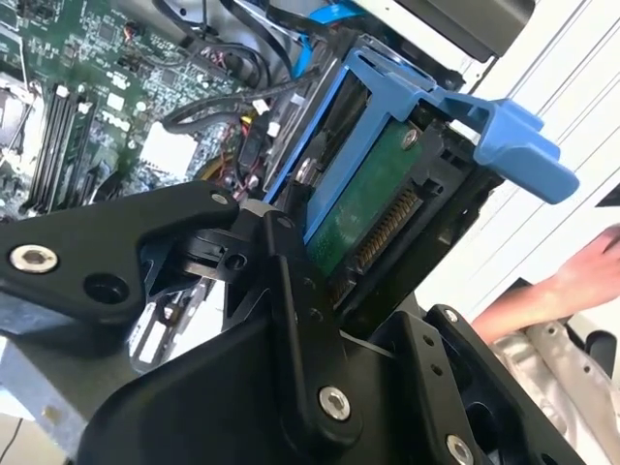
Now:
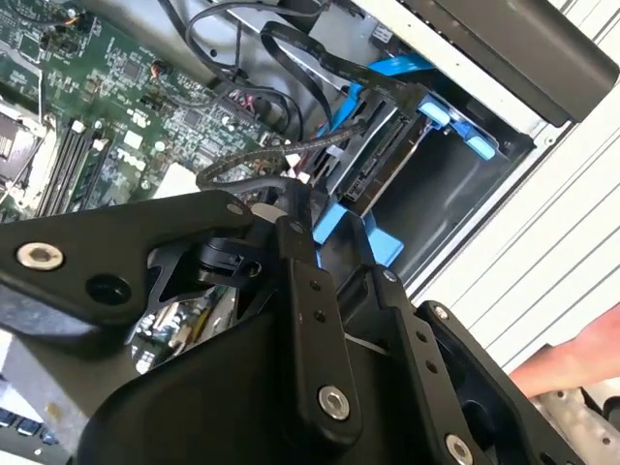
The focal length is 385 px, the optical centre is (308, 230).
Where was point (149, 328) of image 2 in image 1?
hidden
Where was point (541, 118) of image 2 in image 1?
[467, 55]
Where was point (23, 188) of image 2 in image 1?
[19, 154]
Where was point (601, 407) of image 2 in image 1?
[584, 340]
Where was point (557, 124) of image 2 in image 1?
[482, 60]
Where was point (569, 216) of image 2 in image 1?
hidden
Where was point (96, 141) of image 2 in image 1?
[81, 105]
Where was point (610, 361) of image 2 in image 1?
[585, 294]
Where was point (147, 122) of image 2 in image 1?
[127, 84]
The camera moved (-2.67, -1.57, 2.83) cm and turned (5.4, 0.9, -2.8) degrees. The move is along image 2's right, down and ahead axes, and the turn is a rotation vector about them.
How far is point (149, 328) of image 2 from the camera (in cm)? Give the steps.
In image 1: hidden, so can't triangulate
Estimated depth ≈ 42.0 cm
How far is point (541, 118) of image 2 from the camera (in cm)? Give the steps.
In image 1: (467, 55)
Lens distortion: small
With the camera's turn undone = (467, 55) rotated by (-5.4, -0.9, 2.8) degrees = (462, 105)
Disparity in x = 462 - 541 = -79 px
Pixels from centre = 462 - 308 = 154 px
Depth = (focal length · move right - pixels from centre · move ahead) / disparity = (385 · (-2.67) - 154 · 2.83) / (-79) = (-1027.95 - 435.82) / (-79) = -1463.77 / (-79) = 18.5 cm
